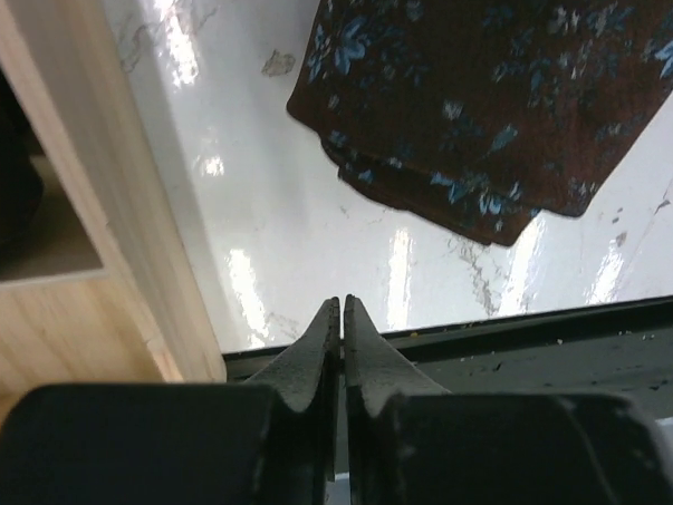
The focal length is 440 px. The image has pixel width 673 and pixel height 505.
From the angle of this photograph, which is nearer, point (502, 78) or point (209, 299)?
point (502, 78)

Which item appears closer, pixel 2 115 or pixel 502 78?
pixel 502 78

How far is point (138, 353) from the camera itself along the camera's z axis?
0.695 feet

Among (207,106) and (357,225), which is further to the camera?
(357,225)

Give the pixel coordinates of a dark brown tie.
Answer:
(486, 97)

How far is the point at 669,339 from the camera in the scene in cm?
26.8

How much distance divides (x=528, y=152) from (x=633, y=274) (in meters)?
0.179

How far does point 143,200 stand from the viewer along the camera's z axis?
0.463ft

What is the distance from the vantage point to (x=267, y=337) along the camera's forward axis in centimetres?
22.3

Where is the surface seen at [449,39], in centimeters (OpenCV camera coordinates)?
(2.3, -4.3, 8.7)

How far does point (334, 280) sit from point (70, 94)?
5.07 inches

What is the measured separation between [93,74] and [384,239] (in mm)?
122

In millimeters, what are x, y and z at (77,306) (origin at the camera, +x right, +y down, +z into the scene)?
(-111, 23, 189)

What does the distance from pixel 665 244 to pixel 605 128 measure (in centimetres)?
15.0

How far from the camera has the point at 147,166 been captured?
149mm

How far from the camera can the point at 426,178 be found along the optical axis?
0.102 meters

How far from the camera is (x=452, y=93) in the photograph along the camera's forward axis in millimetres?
91

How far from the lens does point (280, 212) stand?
17.7cm
